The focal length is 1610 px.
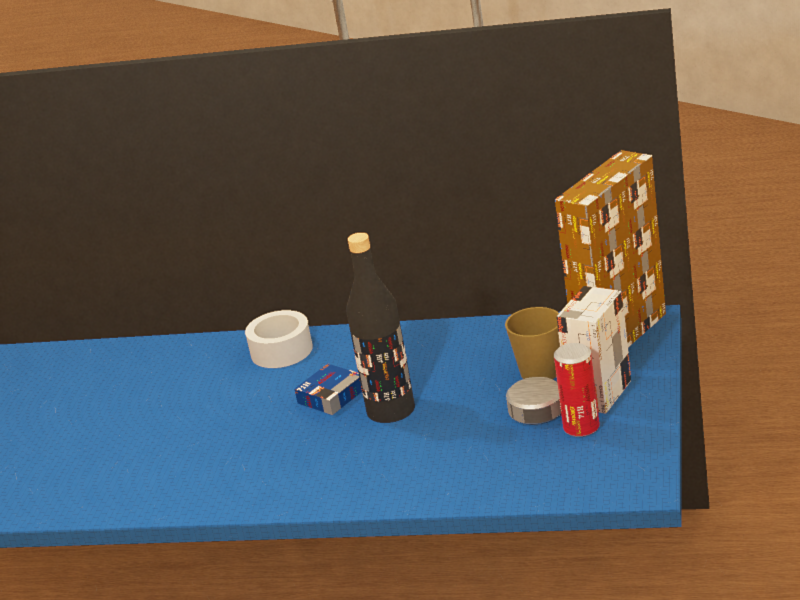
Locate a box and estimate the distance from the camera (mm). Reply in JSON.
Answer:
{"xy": [329, 389], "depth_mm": 2505}

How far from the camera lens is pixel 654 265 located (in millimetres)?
2539

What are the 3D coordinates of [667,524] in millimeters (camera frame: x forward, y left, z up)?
(2170, -361, -303)

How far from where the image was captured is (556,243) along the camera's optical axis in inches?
117.98

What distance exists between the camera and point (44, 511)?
2.388 meters

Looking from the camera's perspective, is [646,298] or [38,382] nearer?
[646,298]

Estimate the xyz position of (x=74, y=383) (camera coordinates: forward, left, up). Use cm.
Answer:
(270.5, 54.8, -14.1)

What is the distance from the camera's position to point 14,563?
11.354ft

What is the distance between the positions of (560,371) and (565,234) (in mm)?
232

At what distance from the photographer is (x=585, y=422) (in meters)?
2.321

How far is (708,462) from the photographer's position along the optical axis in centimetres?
338.6

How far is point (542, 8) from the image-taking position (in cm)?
526.5

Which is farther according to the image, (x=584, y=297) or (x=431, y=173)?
(x=431, y=173)

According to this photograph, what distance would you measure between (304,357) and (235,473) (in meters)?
0.320

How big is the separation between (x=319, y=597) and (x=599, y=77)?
1.172 m

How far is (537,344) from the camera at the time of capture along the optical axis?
2.434 metres

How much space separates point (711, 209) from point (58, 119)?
2.014 metres
